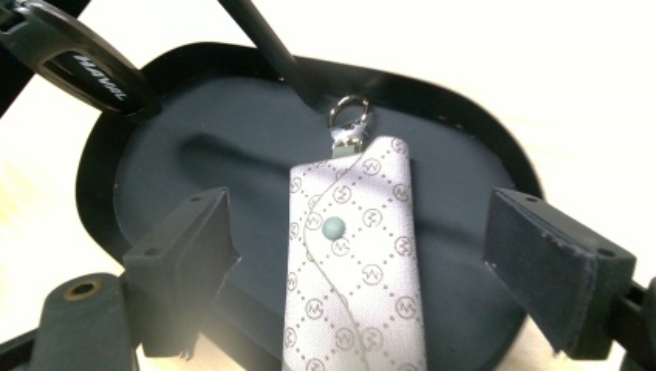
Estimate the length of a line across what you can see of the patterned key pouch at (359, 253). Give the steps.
Real size ≈ 5.8 cm
Edges: (288, 253), (415, 253)
Size in pixels = 415 − 288 = 127 px
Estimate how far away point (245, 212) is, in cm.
20.4
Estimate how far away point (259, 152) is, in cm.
21.6
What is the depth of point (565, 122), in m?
0.16
